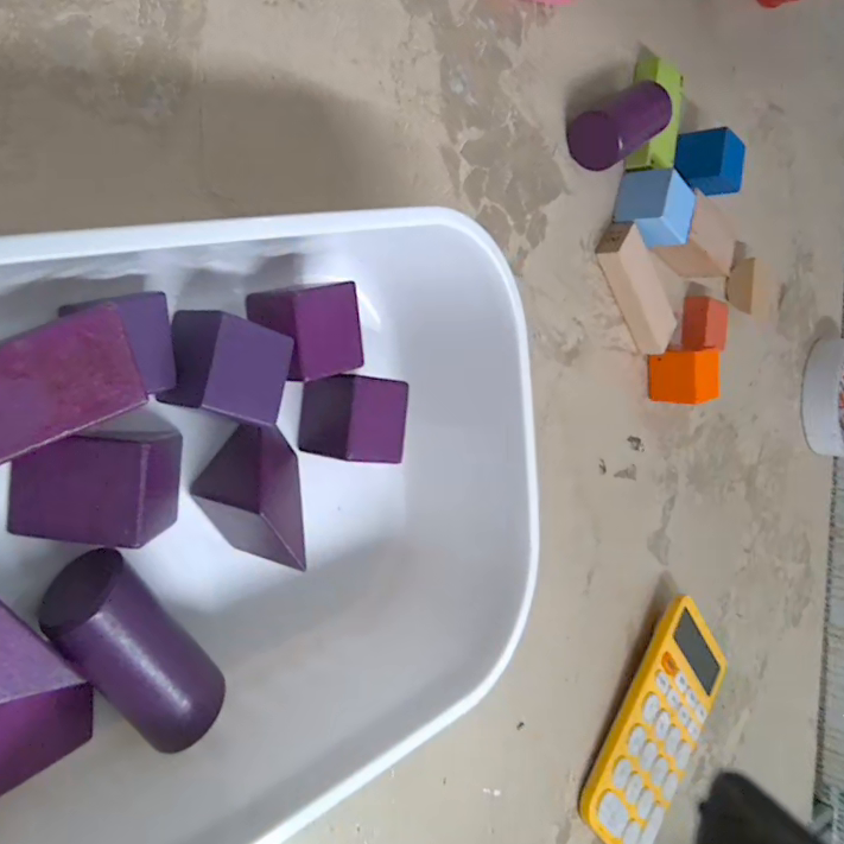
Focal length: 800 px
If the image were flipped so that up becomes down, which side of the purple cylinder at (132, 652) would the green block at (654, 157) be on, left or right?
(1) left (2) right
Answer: (2)
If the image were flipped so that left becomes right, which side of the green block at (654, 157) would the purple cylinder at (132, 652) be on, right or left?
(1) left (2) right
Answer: (2)
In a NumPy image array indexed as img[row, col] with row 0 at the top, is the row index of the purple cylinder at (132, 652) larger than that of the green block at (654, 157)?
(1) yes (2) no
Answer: (1)
